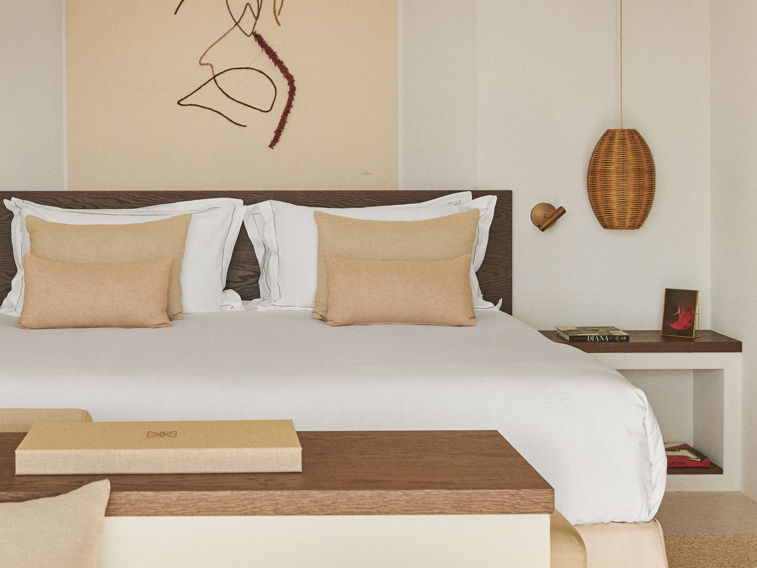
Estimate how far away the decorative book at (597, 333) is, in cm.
542.4
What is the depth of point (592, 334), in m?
5.412
